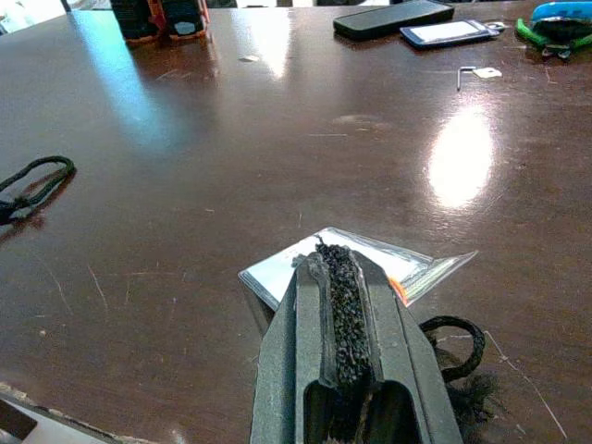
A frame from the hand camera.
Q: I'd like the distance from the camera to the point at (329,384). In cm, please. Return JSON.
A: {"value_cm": 7}
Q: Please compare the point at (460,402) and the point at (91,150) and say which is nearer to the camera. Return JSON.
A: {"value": "point at (460,402)"}
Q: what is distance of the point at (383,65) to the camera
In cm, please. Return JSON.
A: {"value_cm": 42}
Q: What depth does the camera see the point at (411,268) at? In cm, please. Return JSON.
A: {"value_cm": 18}
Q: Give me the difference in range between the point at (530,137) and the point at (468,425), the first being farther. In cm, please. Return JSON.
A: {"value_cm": 14}
